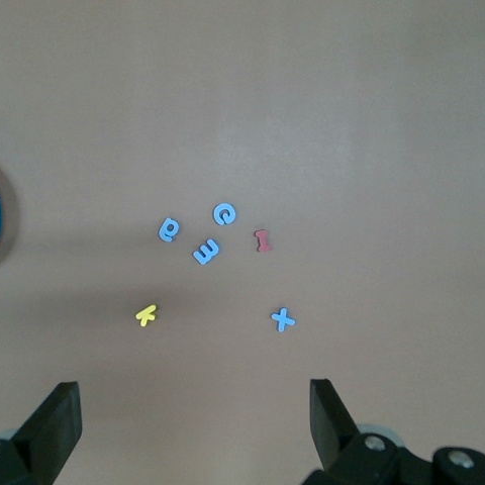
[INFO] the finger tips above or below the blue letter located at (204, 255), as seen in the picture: below
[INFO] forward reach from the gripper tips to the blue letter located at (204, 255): 423 millimeters
